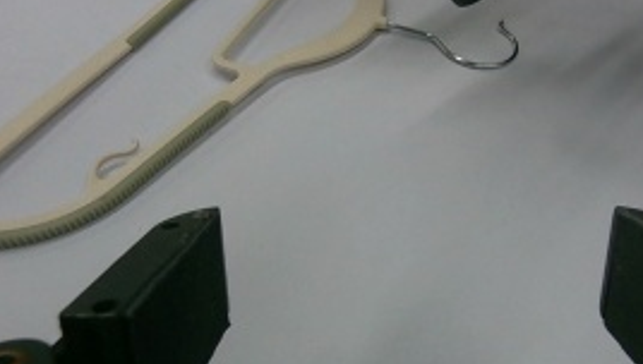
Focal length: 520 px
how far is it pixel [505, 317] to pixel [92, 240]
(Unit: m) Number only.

0.161

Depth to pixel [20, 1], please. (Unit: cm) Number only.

33.0

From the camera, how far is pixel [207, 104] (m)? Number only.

0.261

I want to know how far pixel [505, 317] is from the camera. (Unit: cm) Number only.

18.5

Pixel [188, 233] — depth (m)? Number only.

0.091

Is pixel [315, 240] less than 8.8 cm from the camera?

no

